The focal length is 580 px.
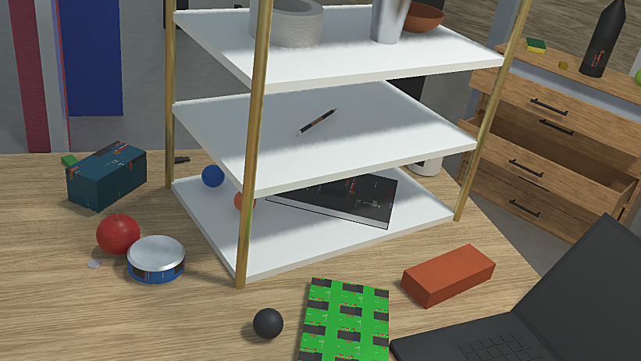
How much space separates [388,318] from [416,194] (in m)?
0.373

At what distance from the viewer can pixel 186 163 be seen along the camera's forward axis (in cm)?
117.9

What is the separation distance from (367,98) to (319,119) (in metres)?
0.167

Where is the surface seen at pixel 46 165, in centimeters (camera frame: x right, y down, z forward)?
(-51.6, -2.9, 110.4)

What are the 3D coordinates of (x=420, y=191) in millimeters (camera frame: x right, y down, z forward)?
(204, 22, 1192)

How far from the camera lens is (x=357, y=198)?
1.105 metres

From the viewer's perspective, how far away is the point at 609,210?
210.3cm

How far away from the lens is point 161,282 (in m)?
0.871

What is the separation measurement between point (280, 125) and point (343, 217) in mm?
207

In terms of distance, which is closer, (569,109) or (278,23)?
(278,23)

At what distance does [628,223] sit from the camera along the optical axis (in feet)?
7.844

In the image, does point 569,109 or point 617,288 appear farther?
point 569,109

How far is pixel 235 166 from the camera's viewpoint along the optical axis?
863 mm

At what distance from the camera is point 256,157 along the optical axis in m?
0.776

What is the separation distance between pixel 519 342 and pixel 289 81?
1.674 ft

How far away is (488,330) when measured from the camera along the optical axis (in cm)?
87.8

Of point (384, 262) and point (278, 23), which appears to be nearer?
point (278, 23)
